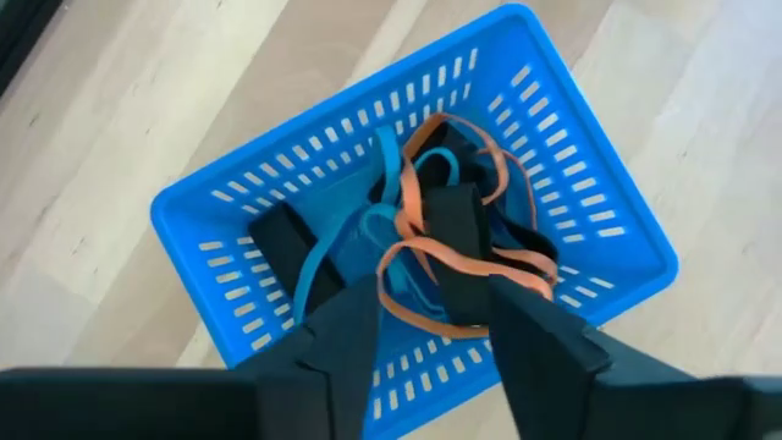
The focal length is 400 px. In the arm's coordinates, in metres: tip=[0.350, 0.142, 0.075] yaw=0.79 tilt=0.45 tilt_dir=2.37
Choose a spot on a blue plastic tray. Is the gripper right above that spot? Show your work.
Blue plastic tray: pixel (486, 75)
Where the gripper would land: (419, 282)
Error right in the image ≈ 0.029 m
Error up in the image ≈ 0.088 m
Image right, in the arm's axes = (cos(yaw), sin(yaw)) = (cos(0.79), sin(0.79)) = (0.704, 0.710)
Image up, in the arm's axes = (-sin(yaw), cos(yaw)) = (-0.710, 0.704)
Move = error right × image right + error up × image up = 0.029 × (0.704, 0.710) + 0.088 × (-0.710, 0.704) = (-0.042, 0.083) m
New position = tip + move = (0.350, 0.142) + (-0.042, 0.083) = (0.308, 0.225) m
Distance to move = √((-0.042)² + 0.083²) = 0.093 m
Lined up (within 0.02 m)? 0.093 ≥ 0.02, so no
